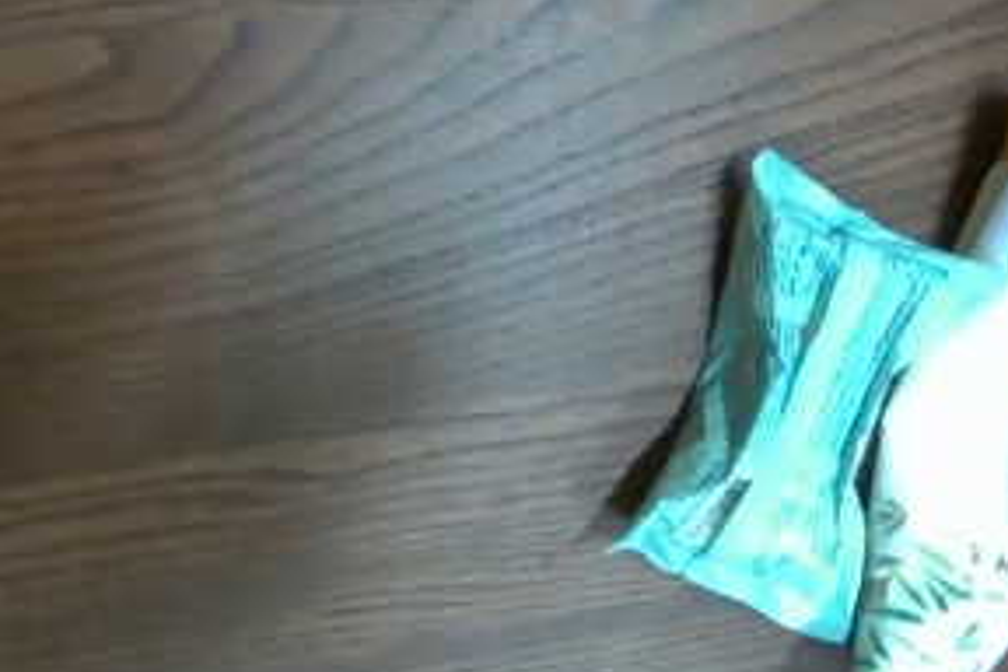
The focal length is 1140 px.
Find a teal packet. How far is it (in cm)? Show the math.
Location: (845, 295)
Edge pixels: (718, 594), (874, 227)
Size in pixels = √((874 − 718)² + (594 − 227)²) = 399 px
True size ≈ 11.7 cm
Depth = focal length × true size / size in pixels = 1140 × 11.7 / 399 = 33.4 cm
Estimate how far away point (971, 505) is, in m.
0.343
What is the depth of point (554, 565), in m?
0.362
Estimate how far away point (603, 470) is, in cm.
36.0
